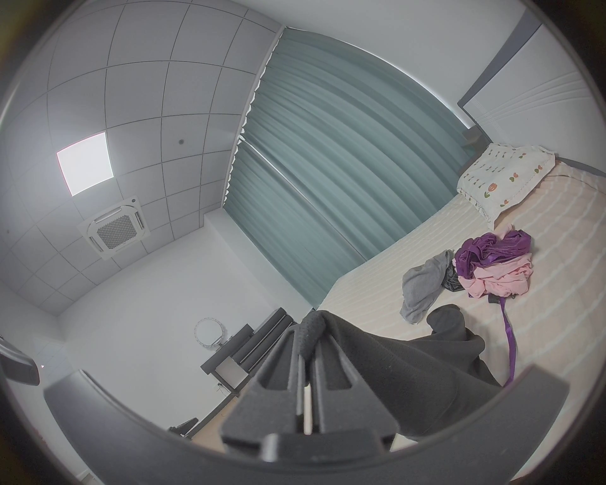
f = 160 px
(1) Of the two, the spot at pixel (323, 226) and the spot at pixel (269, 327), which is closest to the camera?
Solution: the spot at pixel (323, 226)
(2) Depth to the spot at pixel (299, 113), please.
Solution: ~1.55m
(3) The spot at pixel (307, 245) to the spot at pixel (269, 327), how far?
Solution: ~1.52m
(4) I want to know how far the spot at pixel (307, 245) is from the camera.
Solution: ~2.41m
(5) Which one's further back, the spot at pixel (300, 313) or the spot at pixel (185, 188)?
Solution: the spot at pixel (300, 313)
